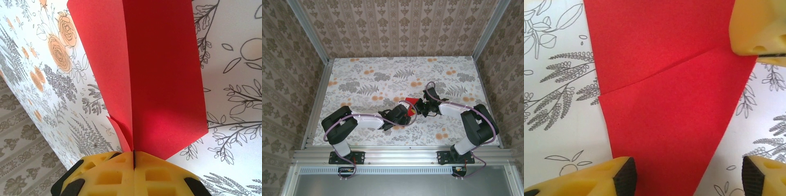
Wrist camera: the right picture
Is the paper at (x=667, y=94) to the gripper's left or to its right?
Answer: Left
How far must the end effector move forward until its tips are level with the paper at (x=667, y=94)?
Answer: 3 cm
